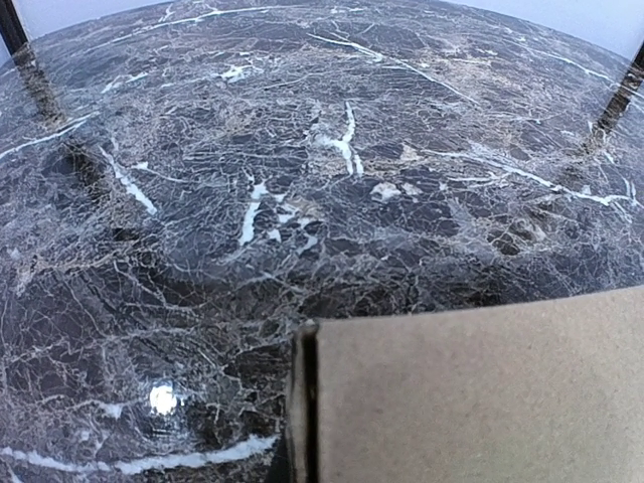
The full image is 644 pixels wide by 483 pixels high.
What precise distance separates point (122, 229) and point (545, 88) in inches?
14.82

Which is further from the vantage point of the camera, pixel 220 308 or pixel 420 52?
pixel 420 52

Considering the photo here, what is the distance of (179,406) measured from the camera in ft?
0.393

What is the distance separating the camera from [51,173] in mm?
189

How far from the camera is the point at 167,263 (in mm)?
154

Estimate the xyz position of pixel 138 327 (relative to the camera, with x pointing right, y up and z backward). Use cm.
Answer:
(-7.7, -3.7, -13.6)

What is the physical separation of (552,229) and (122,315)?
0.234 meters

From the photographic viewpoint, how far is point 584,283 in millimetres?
151

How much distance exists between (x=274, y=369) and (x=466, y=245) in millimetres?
110

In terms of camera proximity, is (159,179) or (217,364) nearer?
(217,364)

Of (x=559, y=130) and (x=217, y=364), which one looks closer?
(x=217, y=364)

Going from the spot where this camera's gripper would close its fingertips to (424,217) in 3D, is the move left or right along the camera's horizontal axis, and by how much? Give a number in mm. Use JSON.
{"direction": "right", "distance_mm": 54}

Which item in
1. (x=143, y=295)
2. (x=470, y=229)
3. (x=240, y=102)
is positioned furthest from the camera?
(x=240, y=102)

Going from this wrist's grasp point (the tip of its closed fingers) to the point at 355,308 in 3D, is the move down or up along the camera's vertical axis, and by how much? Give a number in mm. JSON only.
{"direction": "up", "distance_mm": 26}

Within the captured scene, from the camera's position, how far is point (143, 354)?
0.427ft

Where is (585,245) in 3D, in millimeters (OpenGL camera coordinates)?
(165, -1, -165)

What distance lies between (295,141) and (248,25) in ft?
0.651

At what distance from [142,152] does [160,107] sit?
5.0 cm

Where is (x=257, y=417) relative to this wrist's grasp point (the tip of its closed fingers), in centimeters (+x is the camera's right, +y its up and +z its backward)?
(-2.4, -1.2, -2.7)

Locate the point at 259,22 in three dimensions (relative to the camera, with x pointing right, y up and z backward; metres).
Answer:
(-0.056, 0.228, -0.305)

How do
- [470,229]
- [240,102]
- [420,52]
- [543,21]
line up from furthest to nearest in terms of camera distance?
[543,21]
[420,52]
[240,102]
[470,229]

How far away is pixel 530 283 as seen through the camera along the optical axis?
0.497ft

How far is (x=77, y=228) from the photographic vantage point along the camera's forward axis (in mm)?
164

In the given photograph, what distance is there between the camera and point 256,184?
181 millimetres

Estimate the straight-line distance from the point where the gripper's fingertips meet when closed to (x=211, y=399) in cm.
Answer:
5.2

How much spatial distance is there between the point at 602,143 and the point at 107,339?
38.7 centimetres

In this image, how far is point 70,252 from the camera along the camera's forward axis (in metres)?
0.156
